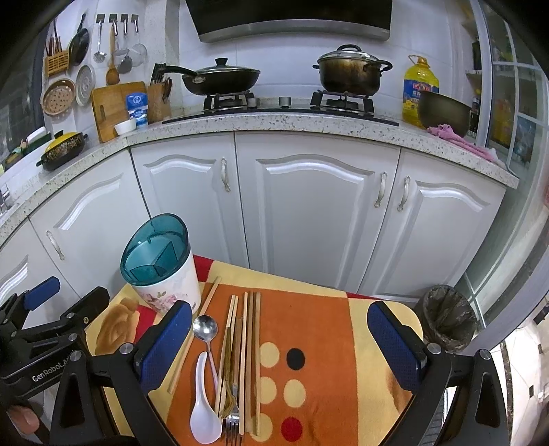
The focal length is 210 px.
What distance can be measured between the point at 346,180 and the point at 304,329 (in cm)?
39.7

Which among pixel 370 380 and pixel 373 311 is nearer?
pixel 373 311

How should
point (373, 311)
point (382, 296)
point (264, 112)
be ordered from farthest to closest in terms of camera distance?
point (382, 296) → point (264, 112) → point (373, 311)

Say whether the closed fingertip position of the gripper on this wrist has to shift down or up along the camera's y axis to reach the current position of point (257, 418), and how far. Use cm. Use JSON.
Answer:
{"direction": "down", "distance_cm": 18.3}

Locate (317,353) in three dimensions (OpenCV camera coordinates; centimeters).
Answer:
(5.9, 16.0, 27.5)

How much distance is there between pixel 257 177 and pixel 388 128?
377 mm

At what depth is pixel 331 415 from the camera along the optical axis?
0.199 metres

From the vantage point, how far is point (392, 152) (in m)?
0.437

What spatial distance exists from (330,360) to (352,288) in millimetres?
571

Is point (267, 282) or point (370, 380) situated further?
point (267, 282)

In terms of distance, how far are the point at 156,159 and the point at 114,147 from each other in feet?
0.560

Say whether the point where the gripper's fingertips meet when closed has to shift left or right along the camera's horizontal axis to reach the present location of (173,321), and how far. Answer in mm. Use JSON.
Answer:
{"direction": "left", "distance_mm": 50}

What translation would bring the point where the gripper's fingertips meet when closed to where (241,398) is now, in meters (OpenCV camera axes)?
(-0.046, 0.164, 0.089)

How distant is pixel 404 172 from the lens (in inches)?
18.11

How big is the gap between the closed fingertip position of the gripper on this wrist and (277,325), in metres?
0.206

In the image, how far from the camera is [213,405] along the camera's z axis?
211mm

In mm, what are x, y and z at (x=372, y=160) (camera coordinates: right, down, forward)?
(244, -212, 467)

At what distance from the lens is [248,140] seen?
1.684 feet

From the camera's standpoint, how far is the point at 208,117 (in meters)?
0.492

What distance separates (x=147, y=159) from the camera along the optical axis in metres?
0.611

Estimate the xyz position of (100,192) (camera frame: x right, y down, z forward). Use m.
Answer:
(-0.594, -0.173, 0.515)

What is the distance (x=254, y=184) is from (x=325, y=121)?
0.276 metres

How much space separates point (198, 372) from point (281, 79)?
44.78 inches

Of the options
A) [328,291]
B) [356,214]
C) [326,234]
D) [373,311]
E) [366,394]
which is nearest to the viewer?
[373,311]

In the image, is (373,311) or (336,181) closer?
(373,311)

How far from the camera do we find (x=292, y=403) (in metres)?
0.217

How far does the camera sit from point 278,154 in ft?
1.717
